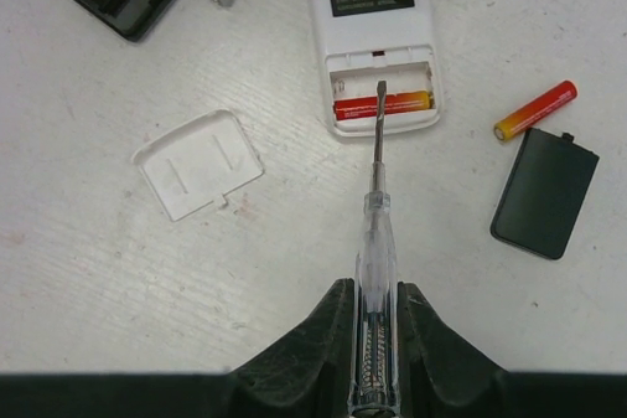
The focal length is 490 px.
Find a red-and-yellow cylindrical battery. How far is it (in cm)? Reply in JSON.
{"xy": [387, 103], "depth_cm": 21.7}
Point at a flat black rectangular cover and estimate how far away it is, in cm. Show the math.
Location: (544, 194)
Edges: (523, 249), (567, 133)
Size in the image = √((567 - 523)² + (249 - 133)²) = 124 px
True size ≈ 6.0 cm
Depth = focal length × true size / size in the image = 490 × 6.0 / 124 = 23.7 cm
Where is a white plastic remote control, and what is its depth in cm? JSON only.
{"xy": [368, 9], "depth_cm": 21.3}
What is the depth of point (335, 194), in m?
0.229
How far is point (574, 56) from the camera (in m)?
0.241
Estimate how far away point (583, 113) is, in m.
0.241
